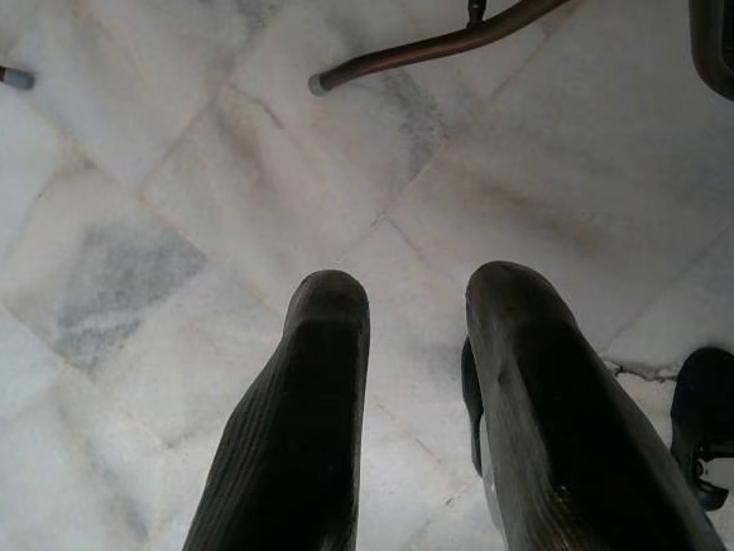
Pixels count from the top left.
Prompt: what's the real distance the floor near (167, 157) to the surface at (660, 204)
Use centimeters.
Response: Roughly 62.4 centimeters.

Prompt: what's the real distance the surface at (614, 192) to the surface at (46, 283)
Use centimeters.
Response: Roughly 75.0 centimeters.

Prompt: what's the real distance the surface at (29, 44) to the surface at (665, 411)
Use centimeters.
Response: Roughly 94.8 centimeters.

Prompt: what's the real distance the surface at (499, 22) to the surface at (397, 210)
Use centimeters.
Response: Roughly 24.7 centimeters.

Prompt: The surface at (660, 204) and the surface at (499, 22): which of them is farther from the lens?
Response: The surface at (660, 204) is the farther one.

Prompt: How much distance separates the camera from the surface at (397, 210), in centimeters?
Response: Its depth is about 64.7 centimeters.

Prompt: Say the depth of the floor near (167, 157). Use centimeters.
Response: Around 68.2 centimeters.

